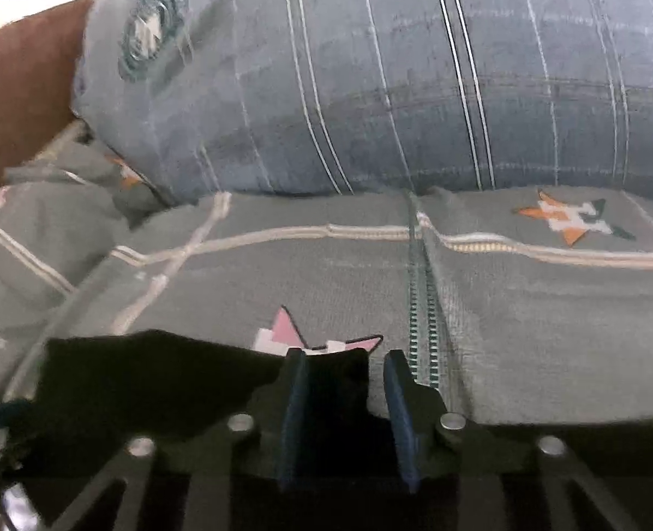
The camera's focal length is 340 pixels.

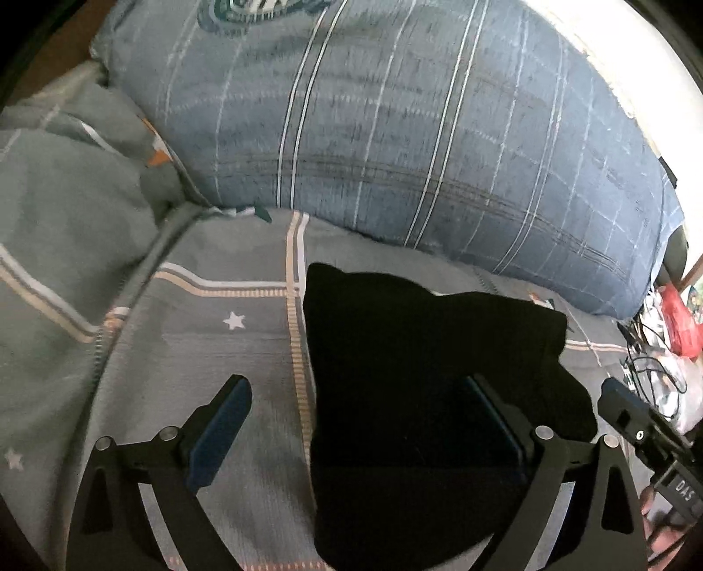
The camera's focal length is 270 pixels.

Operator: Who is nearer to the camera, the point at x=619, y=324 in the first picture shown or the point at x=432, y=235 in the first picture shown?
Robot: The point at x=619, y=324 in the first picture shown
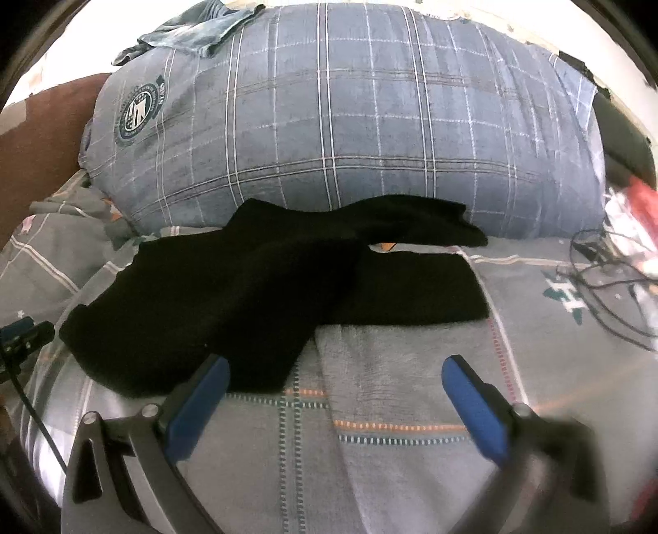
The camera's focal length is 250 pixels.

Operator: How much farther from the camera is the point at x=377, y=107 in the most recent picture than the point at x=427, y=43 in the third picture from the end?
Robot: 6.3 cm
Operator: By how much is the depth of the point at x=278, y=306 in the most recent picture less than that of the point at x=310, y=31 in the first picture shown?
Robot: 9.1 cm
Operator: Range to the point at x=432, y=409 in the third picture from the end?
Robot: About 8.6 cm
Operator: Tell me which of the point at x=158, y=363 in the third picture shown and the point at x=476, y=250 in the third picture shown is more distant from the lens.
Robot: The point at x=476, y=250 in the third picture shown
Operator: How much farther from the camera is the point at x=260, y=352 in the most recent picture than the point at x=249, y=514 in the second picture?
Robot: 7.1 cm
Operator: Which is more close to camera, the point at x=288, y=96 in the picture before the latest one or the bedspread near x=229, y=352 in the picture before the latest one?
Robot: The bedspread near x=229, y=352 in the picture before the latest one
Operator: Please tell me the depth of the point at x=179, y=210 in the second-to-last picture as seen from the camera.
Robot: About 23.7 cm
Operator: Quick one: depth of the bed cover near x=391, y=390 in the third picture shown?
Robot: About 16.2 cm
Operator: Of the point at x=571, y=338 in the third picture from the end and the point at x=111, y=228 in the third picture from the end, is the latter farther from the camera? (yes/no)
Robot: Yes
